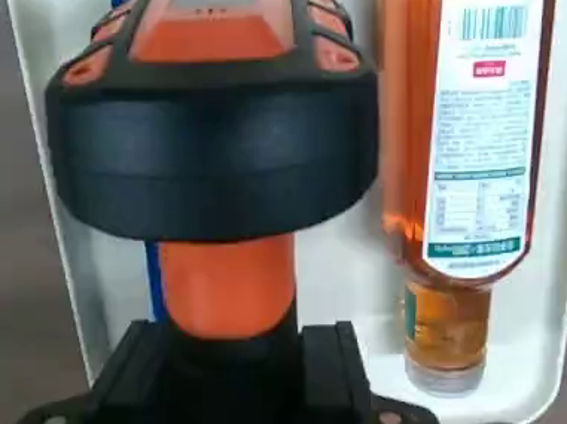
Distance of the surface at (x=216, y=316) relative to the surface at (x=447, y=73)?
1) 148 mm 2) 250 mm
Answer:
1
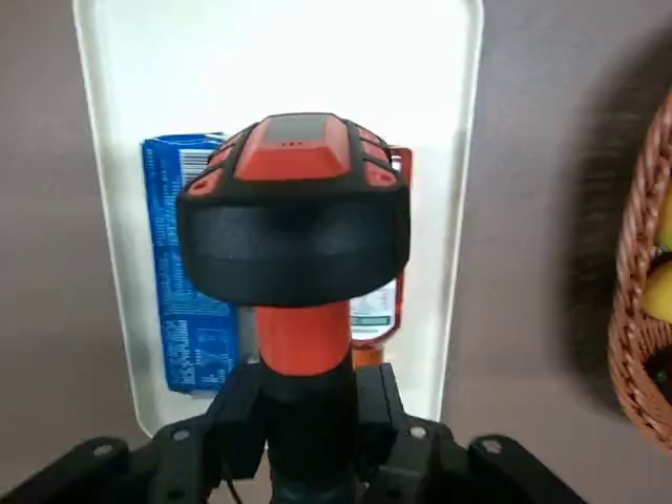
Distance of the surface at (x=112, y=292) relative to the surface at (x=246, y=206)?
1) 461 mm 2) 300 mm
Answer:
2
